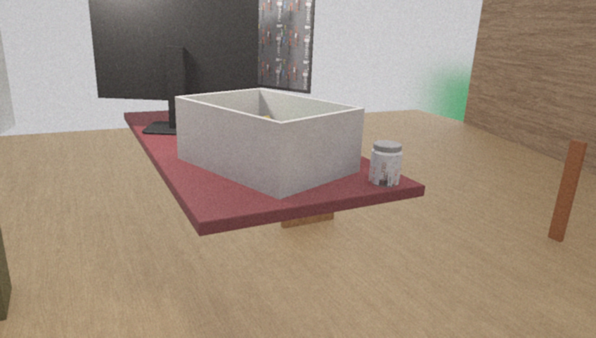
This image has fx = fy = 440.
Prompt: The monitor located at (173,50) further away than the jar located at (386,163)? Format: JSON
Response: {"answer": true}

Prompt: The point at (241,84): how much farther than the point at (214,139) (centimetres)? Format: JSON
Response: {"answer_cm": 40}

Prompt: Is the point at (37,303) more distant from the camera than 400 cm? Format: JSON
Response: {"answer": false}

